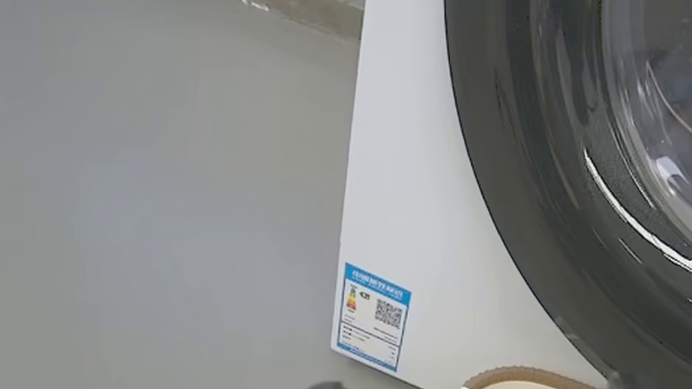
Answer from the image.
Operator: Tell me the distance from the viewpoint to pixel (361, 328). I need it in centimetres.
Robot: 60.1 cm.
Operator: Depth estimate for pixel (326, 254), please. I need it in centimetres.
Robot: 77.9 cm.
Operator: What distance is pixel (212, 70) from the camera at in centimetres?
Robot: 112.3 cm.
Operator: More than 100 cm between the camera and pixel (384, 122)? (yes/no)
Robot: No.
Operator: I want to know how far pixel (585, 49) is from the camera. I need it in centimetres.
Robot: 38.0 cm.
